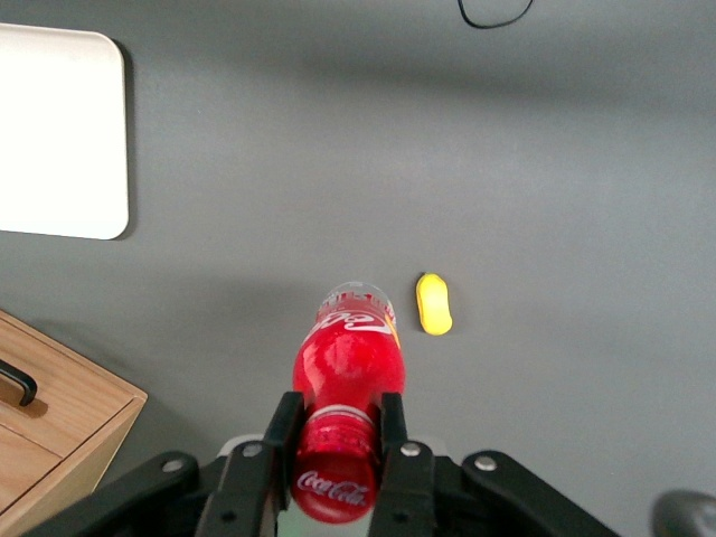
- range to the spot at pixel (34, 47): 0.56 m
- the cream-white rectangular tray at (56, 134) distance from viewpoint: 0.58 m
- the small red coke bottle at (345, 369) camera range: 0.16 m
